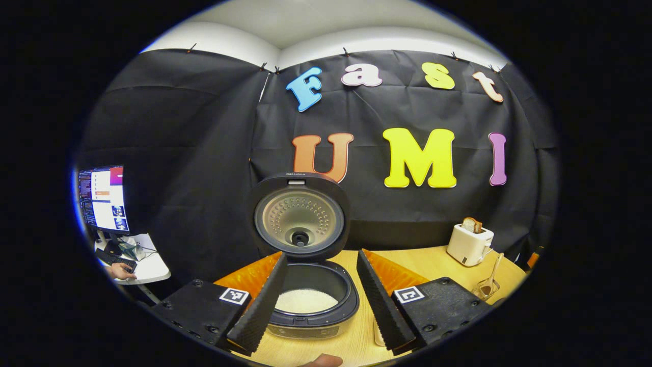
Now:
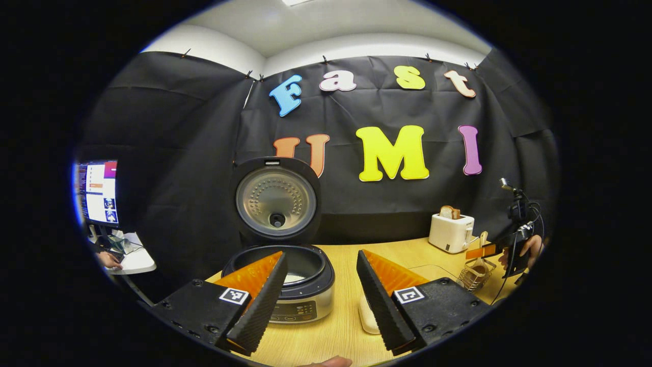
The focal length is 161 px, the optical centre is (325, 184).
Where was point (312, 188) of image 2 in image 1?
[339, 206]
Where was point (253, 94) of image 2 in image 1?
[269, 87]
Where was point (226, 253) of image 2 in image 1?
[240, 256]
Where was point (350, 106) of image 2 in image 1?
[376, 103]
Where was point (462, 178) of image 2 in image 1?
[487, 189]
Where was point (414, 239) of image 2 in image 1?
[432, 248]
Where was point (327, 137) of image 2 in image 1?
[351, 137]
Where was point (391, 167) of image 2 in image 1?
[419, 174]
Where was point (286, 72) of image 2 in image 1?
[303, 64]
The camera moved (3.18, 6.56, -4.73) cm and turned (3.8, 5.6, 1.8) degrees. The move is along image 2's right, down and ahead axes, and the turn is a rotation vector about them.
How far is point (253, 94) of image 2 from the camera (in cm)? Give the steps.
Match in image 1: (269, 87)
Lens distortion: too large to triangulate
Depth by eye ≈ 87.4 cm
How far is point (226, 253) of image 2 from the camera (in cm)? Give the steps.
Match in image 1: (240, 256)
Lens distortion: too large to triangulate
Depth by eye ≈ 73.4 cm
